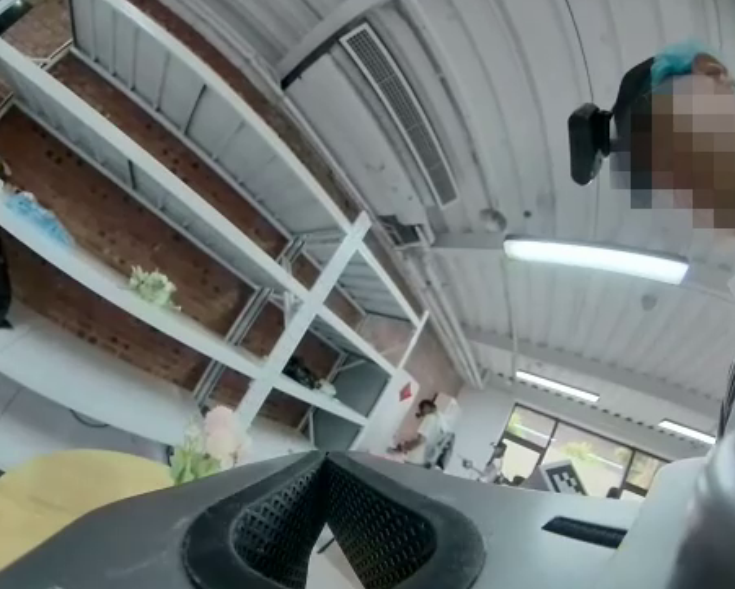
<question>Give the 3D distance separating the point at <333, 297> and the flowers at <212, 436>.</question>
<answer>183 cm or so.</answer>
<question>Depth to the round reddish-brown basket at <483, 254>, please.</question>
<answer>I can't tell, because I don't see any round reddish-brown basket.</answer>
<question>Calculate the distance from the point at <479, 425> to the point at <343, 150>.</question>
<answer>Straight line: 526 cm.</answer>
